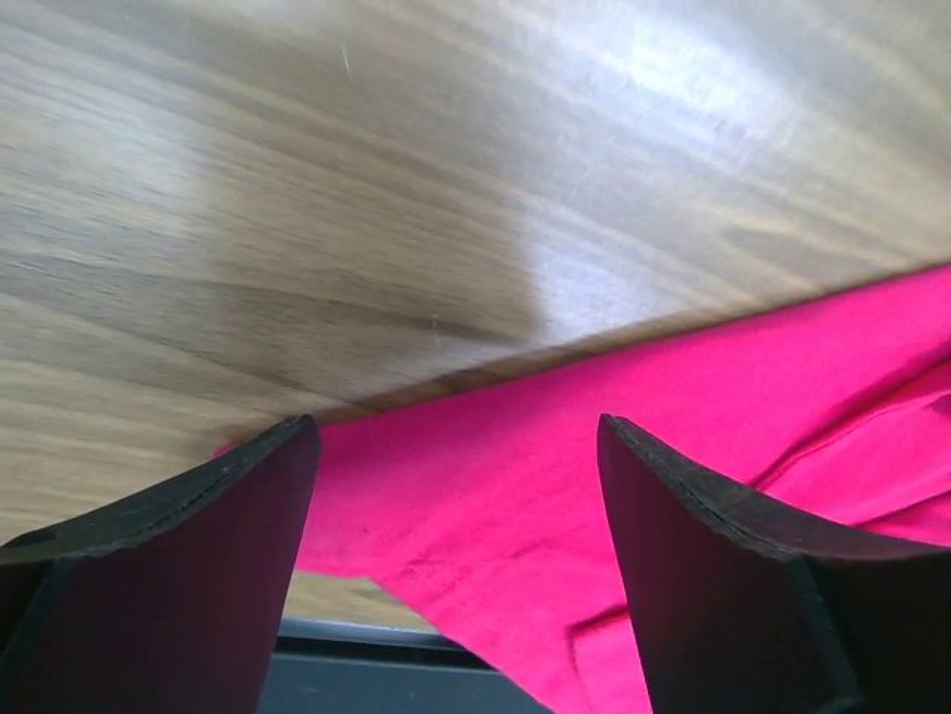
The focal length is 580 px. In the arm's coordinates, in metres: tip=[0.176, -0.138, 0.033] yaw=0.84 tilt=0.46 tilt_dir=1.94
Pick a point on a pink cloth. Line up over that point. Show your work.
Pink cloth: pixel (461, 499)
Spot straight below the gripper: (441, 384)
Gap right in the image ≈ 0.005 m
Gap up in the image ≈ -0.044 m
Image right, in the arm's axes = (cos(yaw), sin(yaw)) = (cos(0.84), sin(0.84)) = (0.667, 0.745)
Image up, in the arm's axes = (-sin(yaw), cos(yaw)) = (-0.745, 0.667)
Move = gap right × image right + gap up × image up = 0.005 × (0.667, 0.745) + (-0.044) × (-0.745, 0.667) = (0.036, -0.026) m
Goal = tip + move = (0.176, -0.138) + (0.036, -0.026) = (0.212, -0.164) m
Length of the move = √(0.036² + (-0.026)²) = 0.044 m
Lined up before moving (within 0.02 m)? 0.044 ≥ 0.02, so no
